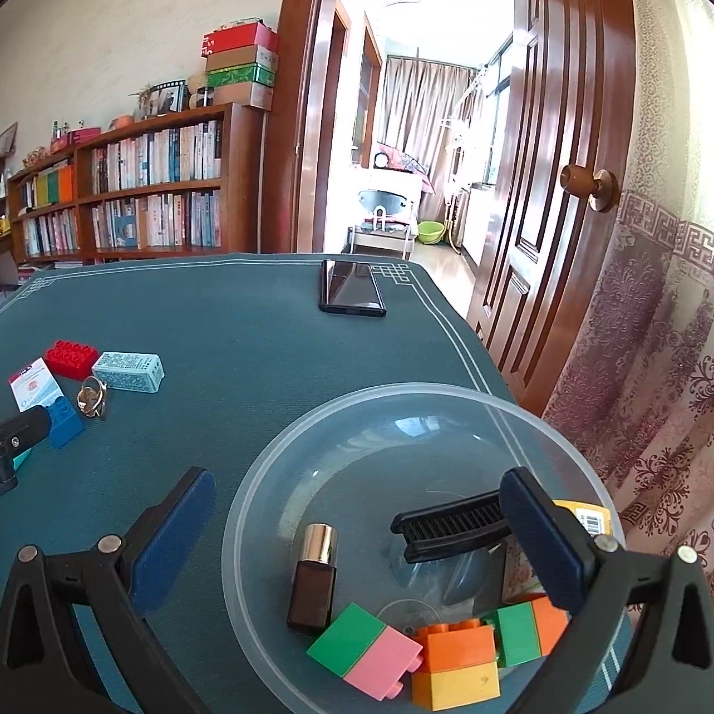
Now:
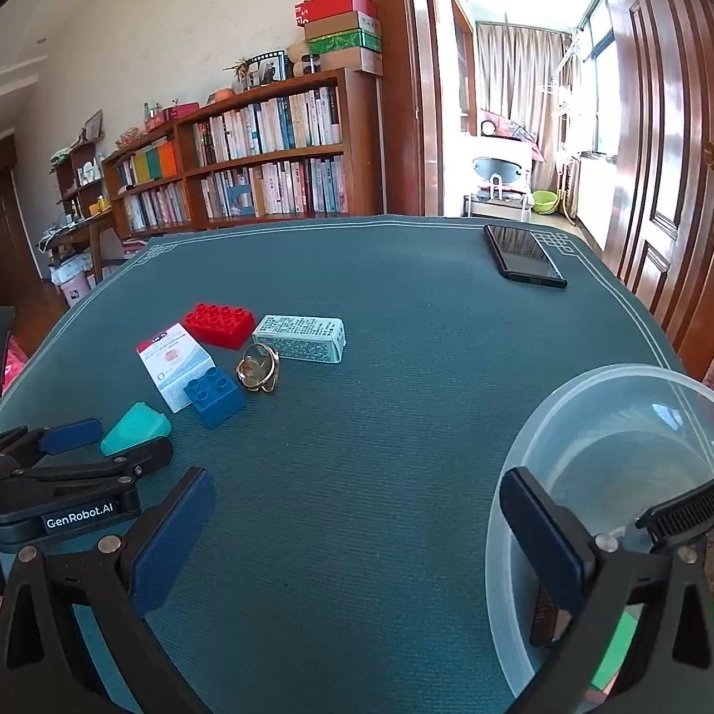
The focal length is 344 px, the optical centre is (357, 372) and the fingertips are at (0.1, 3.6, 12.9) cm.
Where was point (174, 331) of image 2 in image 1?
[37, 365]
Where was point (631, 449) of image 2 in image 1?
[411, 461]
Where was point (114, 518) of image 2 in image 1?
out of view
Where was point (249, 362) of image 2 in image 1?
[86, 392]
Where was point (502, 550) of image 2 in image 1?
[232, 545]
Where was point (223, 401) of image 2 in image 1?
[65, 425]
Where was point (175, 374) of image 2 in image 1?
[34, 401]
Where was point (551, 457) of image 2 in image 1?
[306, 471]
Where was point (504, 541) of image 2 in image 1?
[234, 538]
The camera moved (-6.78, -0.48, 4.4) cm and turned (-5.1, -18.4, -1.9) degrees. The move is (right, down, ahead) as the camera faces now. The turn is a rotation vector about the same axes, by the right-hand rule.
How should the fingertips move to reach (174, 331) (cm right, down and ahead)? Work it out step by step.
Same point in image 1: (37, 365)
Lens distortion: too large to triangulate
Depth ≈ 25.7 cm
Right of the camera ≈ -15.4 cm
Down from the camera ≈ -3.4 cm
Offset = (right, down, depth) − fingertips = (-15.4, -3.4, 25.7) − (0.1, 3.6, 12.9) = (-15.5, -7.0, 12.8) cm
Is that point where the fingertips would close? no
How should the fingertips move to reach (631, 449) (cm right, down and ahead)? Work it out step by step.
Same point in image 1: (411, 461)
Lens distortion: too large to triangulate
Depth ≈ 15.8 cm
Right of the camera ≈ 17.0 cm
Down from the camera ≈ 4.8 cm
Offset = (right, down, depth) − fingertips = (17.0, 4.8, 15.8) − (0.1, 3.6, 12.9) = (16.9, 1.2, 2.9) cm
Is that point where the fingertips would close? no
